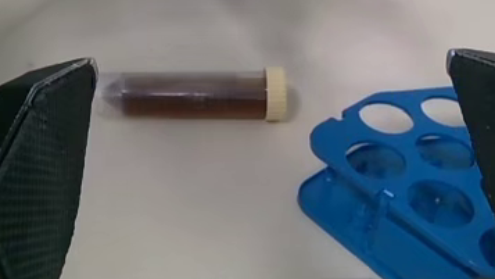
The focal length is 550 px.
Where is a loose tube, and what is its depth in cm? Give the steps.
Location: (193, 95)
Edge pixels: (194, 72), (194, 118)
Span in pixels = 118 - 72 = 46 px
True span ≈ 2.7 cm
Distance = focal length · true span / span in pixels = 550 · 2.7 / 46 = 32.3 cm
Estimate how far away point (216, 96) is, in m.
0.32
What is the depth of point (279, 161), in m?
0.31
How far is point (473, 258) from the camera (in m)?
0.20
